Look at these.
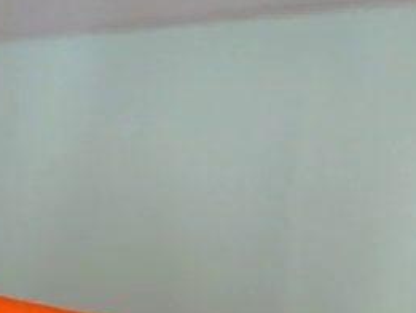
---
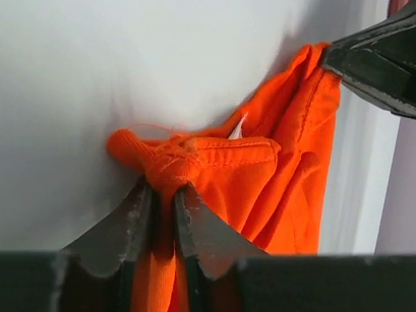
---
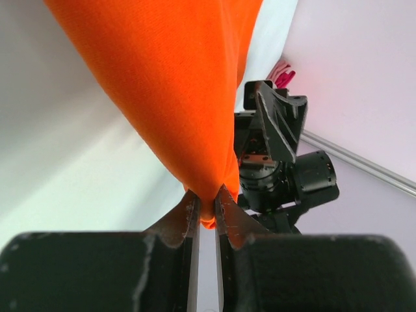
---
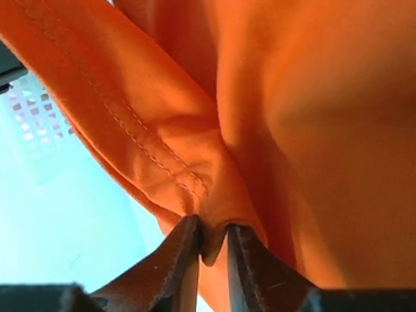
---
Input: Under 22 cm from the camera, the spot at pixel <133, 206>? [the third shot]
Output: No.
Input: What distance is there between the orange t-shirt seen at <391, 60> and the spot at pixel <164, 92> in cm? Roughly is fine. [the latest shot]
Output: 9 cm.
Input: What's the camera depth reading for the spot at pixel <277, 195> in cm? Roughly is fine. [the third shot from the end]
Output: 23 cm.
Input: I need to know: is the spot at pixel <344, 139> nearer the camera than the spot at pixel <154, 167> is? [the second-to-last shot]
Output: No.
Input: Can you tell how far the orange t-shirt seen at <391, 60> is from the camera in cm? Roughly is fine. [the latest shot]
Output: 11 cm.
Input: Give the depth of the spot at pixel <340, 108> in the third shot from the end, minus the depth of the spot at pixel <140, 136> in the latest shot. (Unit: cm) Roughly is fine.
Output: 20 cm.
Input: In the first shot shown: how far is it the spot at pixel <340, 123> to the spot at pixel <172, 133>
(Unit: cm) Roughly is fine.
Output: 21 cm.
